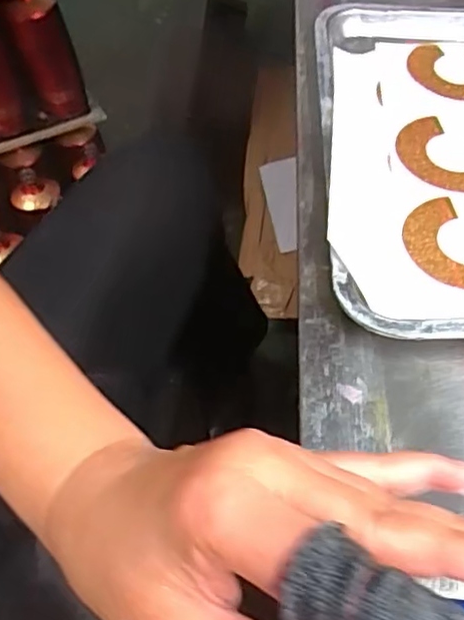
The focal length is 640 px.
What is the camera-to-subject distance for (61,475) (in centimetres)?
23.9

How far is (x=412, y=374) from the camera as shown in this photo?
1.088 feet

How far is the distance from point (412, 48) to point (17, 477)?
0.450m

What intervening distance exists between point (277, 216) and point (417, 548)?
1.231m

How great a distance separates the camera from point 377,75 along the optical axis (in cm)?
50.3

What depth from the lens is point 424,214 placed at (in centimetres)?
40.1

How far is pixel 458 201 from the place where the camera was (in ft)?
1.346

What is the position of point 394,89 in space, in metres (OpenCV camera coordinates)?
(0.128, -0.167, 0.494)

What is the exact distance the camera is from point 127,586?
19.8 cm

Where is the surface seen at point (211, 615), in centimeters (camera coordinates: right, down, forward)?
(-0.5, 9.1, 19.0)

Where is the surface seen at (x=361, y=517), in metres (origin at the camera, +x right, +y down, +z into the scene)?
(0.039, 0.062, 0.184)

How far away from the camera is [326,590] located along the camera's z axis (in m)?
0.161

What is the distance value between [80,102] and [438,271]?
92.9 cm

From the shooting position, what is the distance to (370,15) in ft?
1.763

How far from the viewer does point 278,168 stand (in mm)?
1319
